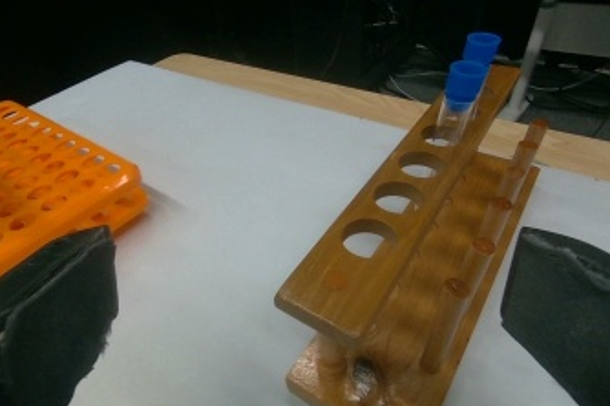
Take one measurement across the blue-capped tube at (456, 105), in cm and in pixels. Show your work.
Actual size ≈ 4.2 cm
Endpoints: (445, 145), (470, 61)
Size in pixels = √((470 − 445)² + (145 − 61)²) = 88 px
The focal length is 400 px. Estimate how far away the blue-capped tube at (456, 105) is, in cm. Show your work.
Depth = focal length × actual size ÷ size in pixels = 400 × 4.2 ÷ 88 = 19.1 cm
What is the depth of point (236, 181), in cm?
34.8
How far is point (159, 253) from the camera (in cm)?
29.4
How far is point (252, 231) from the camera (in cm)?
30.0
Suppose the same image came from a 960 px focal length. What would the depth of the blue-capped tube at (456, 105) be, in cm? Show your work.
Depth = focal length × actual size ÷ size in pixels = 960 × 4.2 ÷ 88 = 45.8 cm
